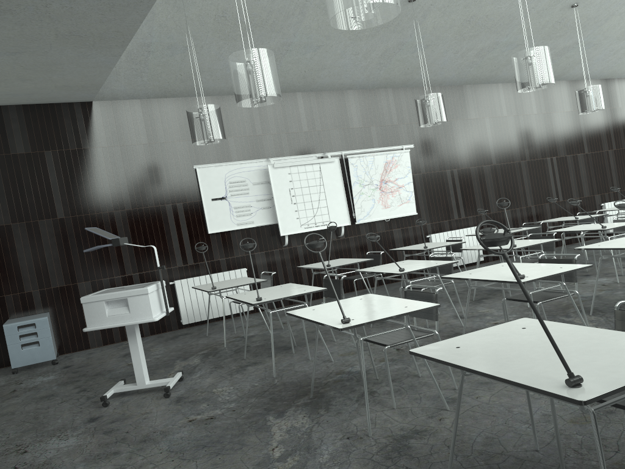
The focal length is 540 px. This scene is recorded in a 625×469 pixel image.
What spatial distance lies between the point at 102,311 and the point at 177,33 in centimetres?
364

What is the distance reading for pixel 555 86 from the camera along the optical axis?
425 inches

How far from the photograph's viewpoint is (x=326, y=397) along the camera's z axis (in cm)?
391

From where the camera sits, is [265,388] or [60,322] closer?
[265,388]

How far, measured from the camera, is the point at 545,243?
6.43 metres

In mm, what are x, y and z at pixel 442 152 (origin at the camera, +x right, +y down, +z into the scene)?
(2293, -1451, 9568)

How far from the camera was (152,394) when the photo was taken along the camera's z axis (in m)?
4.63

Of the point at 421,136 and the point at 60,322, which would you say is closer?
the point at 60,322

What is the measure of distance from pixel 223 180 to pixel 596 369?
659 centimetres

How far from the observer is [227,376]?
4.85 m

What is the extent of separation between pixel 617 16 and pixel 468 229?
4224mm

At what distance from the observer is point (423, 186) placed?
9370 mm

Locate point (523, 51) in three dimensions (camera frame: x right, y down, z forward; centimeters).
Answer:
(208, -180, 534)

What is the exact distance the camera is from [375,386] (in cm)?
400

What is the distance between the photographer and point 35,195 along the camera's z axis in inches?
273

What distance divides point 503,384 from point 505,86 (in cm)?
801

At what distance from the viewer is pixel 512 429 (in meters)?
2.97

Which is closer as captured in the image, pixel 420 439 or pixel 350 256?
pixel 420 439

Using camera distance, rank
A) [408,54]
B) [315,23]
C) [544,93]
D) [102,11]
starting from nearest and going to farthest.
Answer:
[102,11]
[315,23]
[408,54]
[544,93]

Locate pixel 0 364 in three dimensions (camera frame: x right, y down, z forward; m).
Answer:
(-3.88, 1.62, 6.72)

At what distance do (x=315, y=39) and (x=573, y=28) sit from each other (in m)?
4.61

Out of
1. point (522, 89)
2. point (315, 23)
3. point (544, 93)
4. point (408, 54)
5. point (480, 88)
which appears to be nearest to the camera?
point (522, 89)

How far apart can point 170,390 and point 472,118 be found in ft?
24.6
